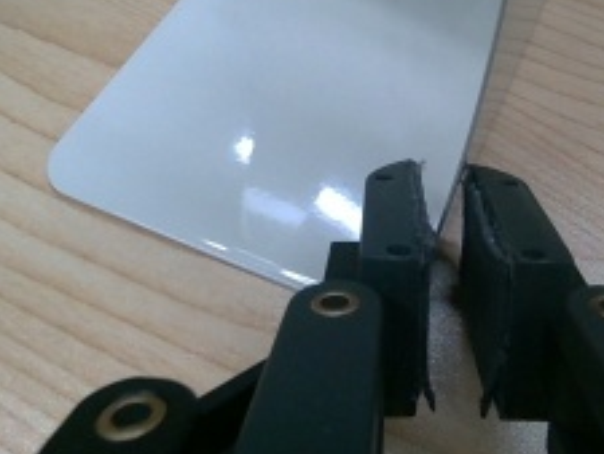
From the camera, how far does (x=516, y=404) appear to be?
0.075m

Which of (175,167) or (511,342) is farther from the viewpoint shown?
(175,167)

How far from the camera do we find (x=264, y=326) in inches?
4.38

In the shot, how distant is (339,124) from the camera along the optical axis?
0.130 meters

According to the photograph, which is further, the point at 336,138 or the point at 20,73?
the point at 20,73

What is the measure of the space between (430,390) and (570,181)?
54mm

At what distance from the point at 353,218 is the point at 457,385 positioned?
0.038 metres

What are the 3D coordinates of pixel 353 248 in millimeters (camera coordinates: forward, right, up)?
(88, 8, -3)

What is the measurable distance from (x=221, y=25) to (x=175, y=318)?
7.5 cm

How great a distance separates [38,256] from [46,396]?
1.12 inches

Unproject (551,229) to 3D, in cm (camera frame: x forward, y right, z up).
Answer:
(7.7, 3.5, 0.0)

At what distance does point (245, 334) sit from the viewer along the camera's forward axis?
0.364 feet

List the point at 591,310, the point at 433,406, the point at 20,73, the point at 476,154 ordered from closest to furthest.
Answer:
the point at 591,310 < the point at 433,406 < the point at 476,154 < the point at 20,73

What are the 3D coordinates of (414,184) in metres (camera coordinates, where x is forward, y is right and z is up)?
(0.092, 0.018, 0.007)

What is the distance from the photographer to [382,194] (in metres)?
0.090

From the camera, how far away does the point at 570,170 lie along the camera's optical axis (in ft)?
0.383

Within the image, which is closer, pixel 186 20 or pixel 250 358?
pixel 250 358

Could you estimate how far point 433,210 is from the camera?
0.100 m

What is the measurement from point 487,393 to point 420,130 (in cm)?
6.4

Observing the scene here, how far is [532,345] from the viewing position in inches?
2.85

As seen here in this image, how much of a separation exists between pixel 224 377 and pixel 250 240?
2.7 cm

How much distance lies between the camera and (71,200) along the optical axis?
131 millimetres

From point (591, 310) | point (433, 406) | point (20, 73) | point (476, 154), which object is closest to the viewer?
point (591, 310)
